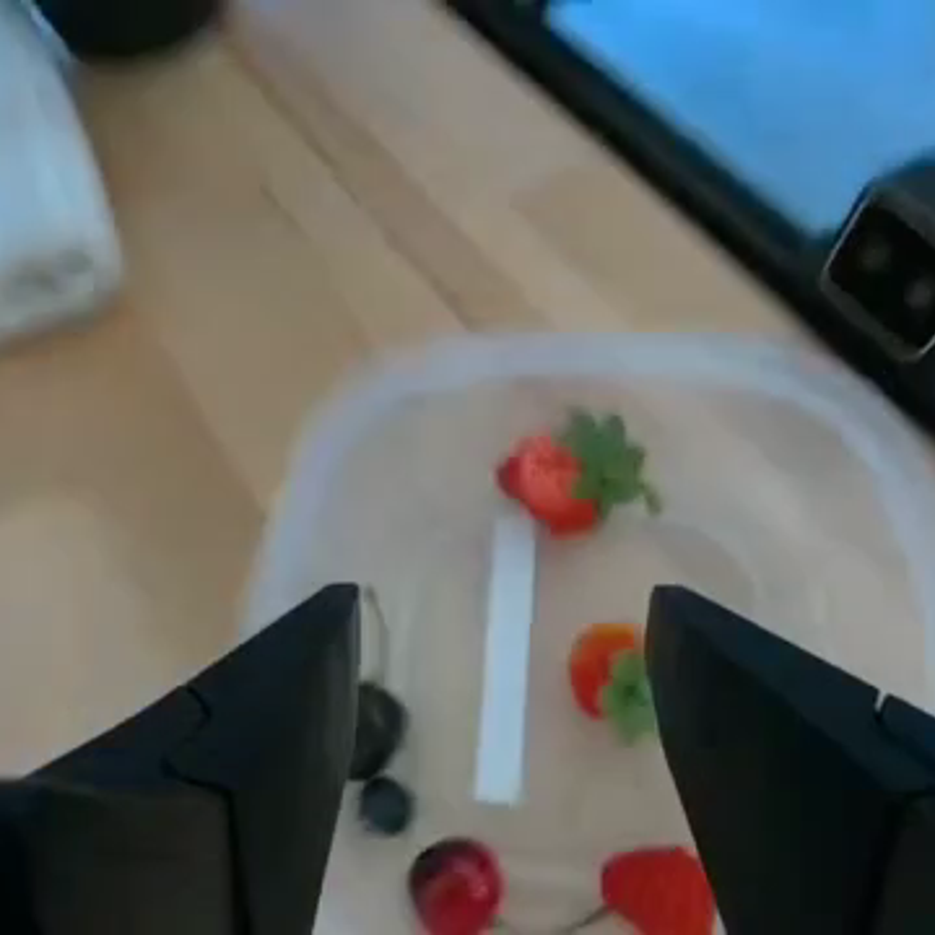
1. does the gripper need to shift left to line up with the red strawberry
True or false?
False
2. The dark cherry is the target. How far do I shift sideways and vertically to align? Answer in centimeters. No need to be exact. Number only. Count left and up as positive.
1, -10
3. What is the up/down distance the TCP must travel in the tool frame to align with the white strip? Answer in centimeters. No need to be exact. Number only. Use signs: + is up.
-7
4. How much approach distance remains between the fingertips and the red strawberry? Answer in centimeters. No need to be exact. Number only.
13
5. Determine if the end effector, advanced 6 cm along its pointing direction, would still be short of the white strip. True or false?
True
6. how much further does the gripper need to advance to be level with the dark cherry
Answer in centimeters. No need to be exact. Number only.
6
